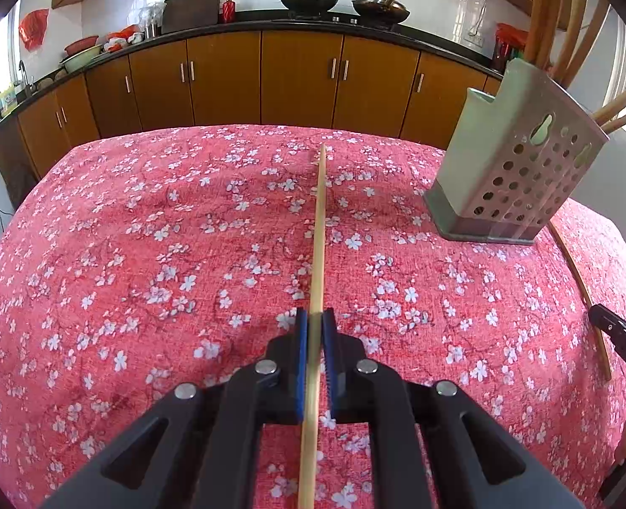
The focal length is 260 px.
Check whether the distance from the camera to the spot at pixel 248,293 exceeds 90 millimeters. yes
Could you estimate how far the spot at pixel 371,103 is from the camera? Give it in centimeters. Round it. 116
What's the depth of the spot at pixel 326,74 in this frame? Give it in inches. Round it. 41
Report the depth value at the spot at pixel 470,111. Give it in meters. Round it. 0.14
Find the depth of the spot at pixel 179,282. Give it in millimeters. 138
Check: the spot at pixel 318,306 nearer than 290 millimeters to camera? yes
